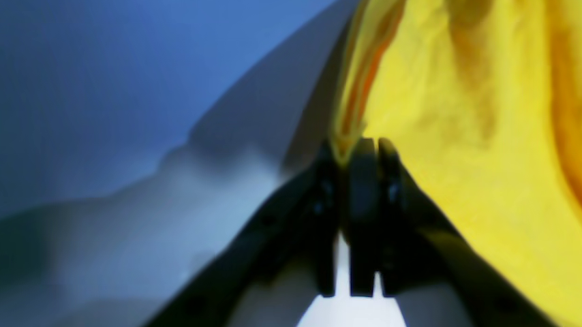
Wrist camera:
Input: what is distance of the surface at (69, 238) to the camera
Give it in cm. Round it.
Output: 13
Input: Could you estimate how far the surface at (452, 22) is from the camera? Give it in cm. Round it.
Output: 15
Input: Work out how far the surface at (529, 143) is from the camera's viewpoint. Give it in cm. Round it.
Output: 15
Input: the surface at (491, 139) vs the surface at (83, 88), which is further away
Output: surface at (491, 139)
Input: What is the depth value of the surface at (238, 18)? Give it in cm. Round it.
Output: 14
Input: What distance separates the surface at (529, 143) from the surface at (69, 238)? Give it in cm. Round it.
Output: 18
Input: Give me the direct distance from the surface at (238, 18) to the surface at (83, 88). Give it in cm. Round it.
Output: 5
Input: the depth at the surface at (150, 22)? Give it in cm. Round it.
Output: 13
